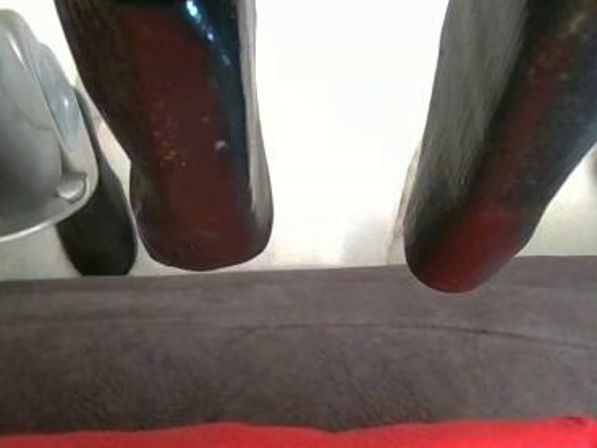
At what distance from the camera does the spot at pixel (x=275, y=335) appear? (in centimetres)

25.1 cm

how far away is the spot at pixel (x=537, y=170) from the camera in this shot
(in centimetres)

6.8 cm

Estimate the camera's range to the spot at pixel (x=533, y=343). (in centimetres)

27.0 cm

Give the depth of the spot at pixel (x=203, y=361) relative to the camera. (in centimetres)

23.6 cm

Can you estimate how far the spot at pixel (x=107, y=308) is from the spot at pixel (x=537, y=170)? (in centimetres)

21.2 cm

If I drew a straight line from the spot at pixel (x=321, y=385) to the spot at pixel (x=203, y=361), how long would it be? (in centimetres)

4.6 cm

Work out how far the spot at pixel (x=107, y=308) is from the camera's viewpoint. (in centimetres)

25.0 cm

